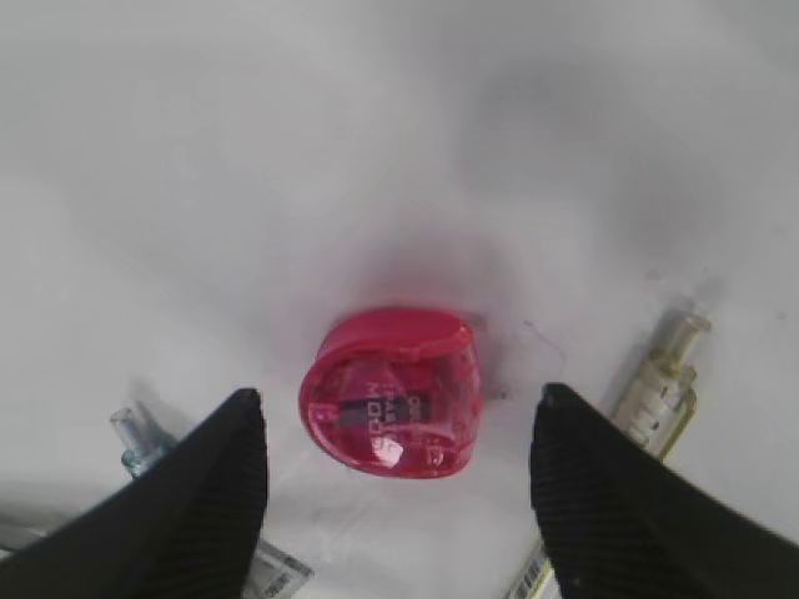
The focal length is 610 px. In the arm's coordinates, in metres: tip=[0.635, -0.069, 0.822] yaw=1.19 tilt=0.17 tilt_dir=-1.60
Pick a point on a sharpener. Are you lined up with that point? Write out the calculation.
Sharpener: pixel (393, 393)
Going straight down, the gripper lands at: (403, 370)
Error right in the image ≈ -0.002 m
Error up in the image ≈ -0.005 m
Image right, in the arm's axes = (cos(yaw), sin(yaw)) = (cos(1.19), sin(1.19)) = (0.372, 0.928)
Image up, in the arm's axes = (-sin(yaw), cos(yaw)) = (-0.928, 0.372)
Move = error right × image right + error up × image up = -0.002 × (0.372, 0.928) + (-0.005) × (-0.928, 0.372) = (0.004, -0.004) m
New position = tip + move = (0.635, -0.069) + (0.004, -0.004) = (0.639, -0.073) m
Length of the move = √(0.004² + (-0.004)²) = 0.006 m
Lined up (within 0.02 m)? 0.006 < 0.02, so yes
